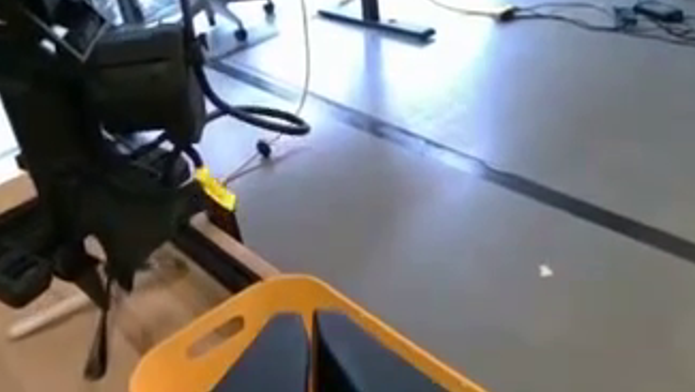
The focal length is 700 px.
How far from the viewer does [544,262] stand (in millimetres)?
1952

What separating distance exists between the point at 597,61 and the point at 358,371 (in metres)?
3.072

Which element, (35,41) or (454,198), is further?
(454,198)

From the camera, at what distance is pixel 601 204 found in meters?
2.139

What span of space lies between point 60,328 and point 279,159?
203.4 centimetres

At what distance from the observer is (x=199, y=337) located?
448 mm

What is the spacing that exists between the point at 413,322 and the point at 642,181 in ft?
2.920

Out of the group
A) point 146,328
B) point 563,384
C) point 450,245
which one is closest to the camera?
point 146,328

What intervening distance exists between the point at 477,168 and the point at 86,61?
2057mm

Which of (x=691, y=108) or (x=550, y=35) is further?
(x=550, y=35)

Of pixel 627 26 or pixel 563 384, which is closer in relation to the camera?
pixel 563 384

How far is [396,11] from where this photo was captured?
12.123 ft

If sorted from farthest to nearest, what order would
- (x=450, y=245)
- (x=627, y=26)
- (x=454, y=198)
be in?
(x=627, y=26) > (x=454, y=198) > (x=450, y=245)

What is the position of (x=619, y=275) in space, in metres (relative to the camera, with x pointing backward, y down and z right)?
(-1.884, 0.204, 0.680)

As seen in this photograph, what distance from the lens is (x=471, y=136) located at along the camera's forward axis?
2567 mm

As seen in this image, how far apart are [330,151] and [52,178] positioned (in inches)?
85.55

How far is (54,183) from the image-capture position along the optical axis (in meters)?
0.446

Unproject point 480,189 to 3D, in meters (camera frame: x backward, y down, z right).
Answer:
(-2.276, -0.018, 0.405)

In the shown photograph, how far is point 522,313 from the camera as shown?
179.6 cm

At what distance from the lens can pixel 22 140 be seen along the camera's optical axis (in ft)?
1.423

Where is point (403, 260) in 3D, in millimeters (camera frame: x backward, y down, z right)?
(-2026, 184, 150)

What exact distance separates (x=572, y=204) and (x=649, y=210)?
0.652 feet

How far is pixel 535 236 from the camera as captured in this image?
6.714ft
